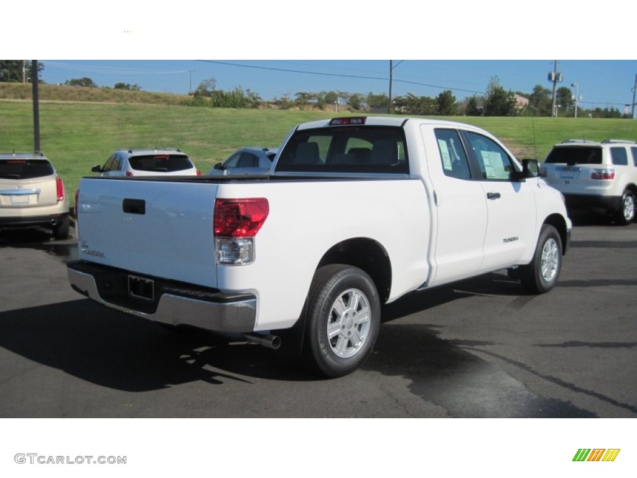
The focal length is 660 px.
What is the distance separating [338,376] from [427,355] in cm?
100

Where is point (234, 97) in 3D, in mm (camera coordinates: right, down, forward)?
(-8357, -14031, 65188)

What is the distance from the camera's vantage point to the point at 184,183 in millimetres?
4406

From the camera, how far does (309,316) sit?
15.1 feet

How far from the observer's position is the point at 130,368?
5.24 meters

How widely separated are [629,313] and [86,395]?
5.51 m

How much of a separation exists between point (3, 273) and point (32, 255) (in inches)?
62.8

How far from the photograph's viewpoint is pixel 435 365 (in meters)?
5.33

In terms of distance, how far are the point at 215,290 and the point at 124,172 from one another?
33.1ft

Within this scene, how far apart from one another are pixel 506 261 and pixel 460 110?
57.0m

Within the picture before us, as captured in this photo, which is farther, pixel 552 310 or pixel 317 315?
pixel 552 310

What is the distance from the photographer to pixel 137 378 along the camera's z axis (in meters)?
4.99

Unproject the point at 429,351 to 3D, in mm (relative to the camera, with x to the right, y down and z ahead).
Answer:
(957, 973, 5668)

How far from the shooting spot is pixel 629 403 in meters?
4.52

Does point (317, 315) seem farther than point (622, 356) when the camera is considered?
No

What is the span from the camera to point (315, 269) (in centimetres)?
464

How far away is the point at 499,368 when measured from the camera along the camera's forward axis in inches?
206

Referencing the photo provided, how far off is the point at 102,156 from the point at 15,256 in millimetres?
26083

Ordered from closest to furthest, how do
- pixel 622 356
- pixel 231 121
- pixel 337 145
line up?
pixel 622 356
pixel 337 145
pixel 231 121

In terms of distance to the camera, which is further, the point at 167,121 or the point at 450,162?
the point at 167,121

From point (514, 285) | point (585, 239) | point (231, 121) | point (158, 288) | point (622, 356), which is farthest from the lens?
point (231, 121)

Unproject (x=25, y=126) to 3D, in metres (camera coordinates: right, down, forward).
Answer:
(-19.14, -7.38, 43.00)

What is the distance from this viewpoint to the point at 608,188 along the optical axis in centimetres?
1473
